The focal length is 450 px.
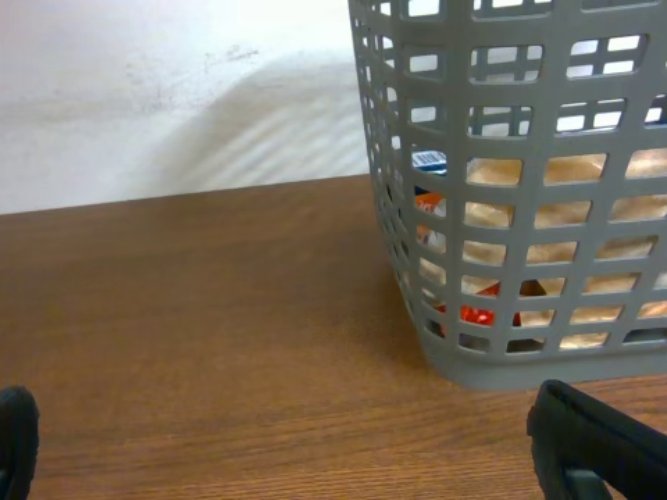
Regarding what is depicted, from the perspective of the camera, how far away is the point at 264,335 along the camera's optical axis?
365 mm

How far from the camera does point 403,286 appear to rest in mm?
370

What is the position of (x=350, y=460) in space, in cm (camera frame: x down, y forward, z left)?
(12.5, 26.9, -1.0)

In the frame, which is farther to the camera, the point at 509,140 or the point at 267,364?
the point at 267,364

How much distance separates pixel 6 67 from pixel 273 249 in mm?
395

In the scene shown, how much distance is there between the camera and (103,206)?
1.992 feet

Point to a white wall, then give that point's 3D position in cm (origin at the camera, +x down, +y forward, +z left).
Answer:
(96,97), at (-19.0, 54.3, 29.6)

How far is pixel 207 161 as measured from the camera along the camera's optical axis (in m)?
0.601

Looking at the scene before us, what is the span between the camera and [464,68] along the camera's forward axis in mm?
182

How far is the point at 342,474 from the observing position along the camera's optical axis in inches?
10.29

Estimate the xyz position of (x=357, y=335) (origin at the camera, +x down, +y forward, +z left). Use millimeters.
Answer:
(68, 359, -19)

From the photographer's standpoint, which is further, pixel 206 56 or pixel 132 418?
pixel 206 56

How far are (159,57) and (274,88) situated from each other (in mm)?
142

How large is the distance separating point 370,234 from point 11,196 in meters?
0.502

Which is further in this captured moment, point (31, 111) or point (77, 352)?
point (31, 111)

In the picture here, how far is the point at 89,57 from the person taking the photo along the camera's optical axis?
0.518 meters

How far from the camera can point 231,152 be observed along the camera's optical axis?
0.598 m

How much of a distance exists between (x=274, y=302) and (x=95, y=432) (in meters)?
0.171
